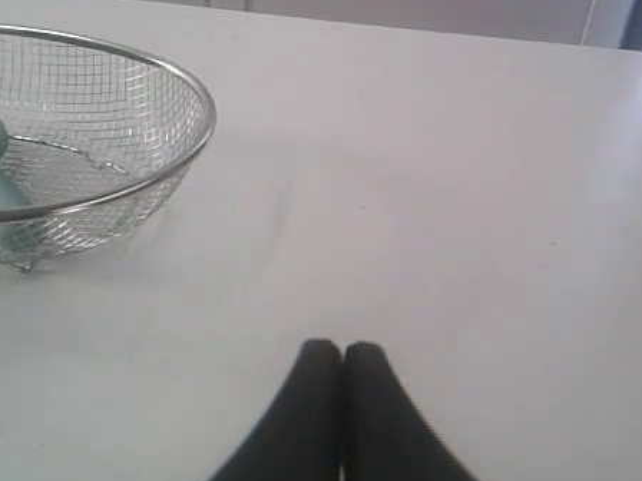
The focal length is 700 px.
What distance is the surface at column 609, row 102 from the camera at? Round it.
I'd estimate 59 cm.
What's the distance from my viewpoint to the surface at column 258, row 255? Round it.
The surface at column 258, row 255 sits about 40 cm away.
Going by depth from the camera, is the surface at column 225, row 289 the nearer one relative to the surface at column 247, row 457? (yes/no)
no
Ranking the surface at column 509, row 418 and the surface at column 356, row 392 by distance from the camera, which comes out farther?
It would be the surface at column 509, row 418.
